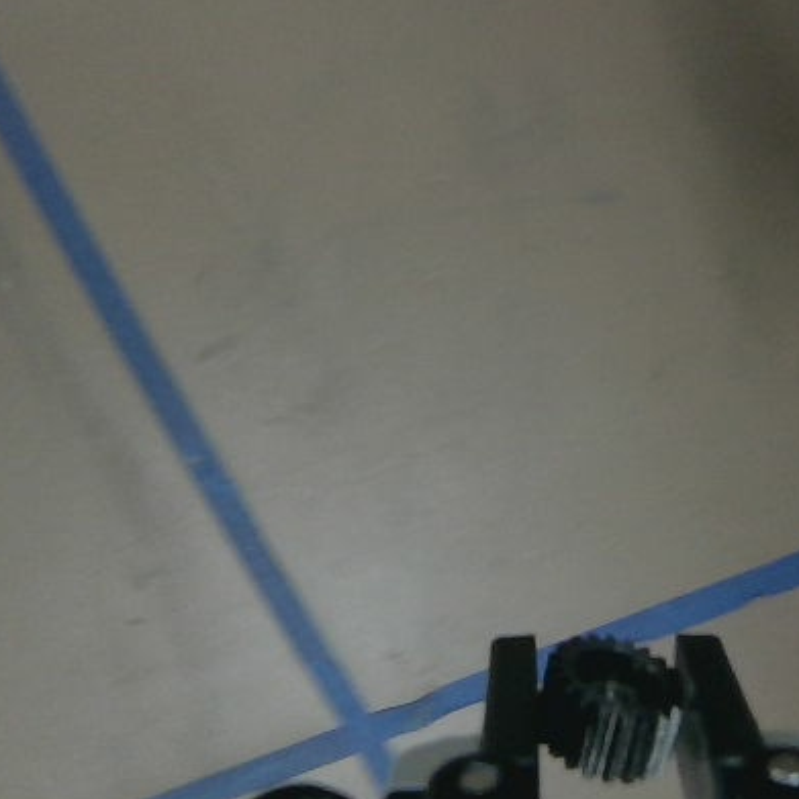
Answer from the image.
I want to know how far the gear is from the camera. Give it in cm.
13.6 cm

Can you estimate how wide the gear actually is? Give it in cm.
2.0 cm

